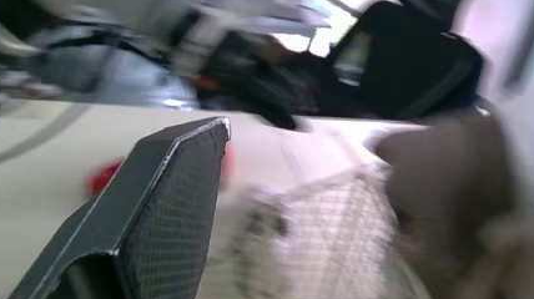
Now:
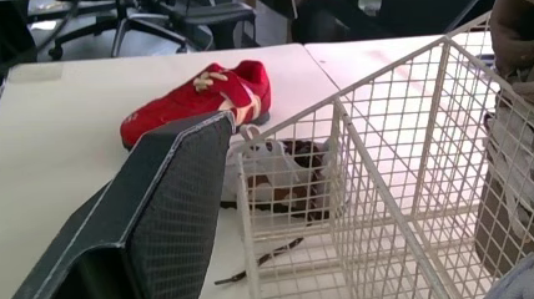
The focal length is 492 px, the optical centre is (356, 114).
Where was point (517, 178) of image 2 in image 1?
out of view
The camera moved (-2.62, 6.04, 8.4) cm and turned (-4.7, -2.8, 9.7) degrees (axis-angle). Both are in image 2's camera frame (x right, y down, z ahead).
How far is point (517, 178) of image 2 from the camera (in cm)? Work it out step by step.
Same point in image 1: out of view, so can't triangulate
Estimated depth ≈ 26.5 cm
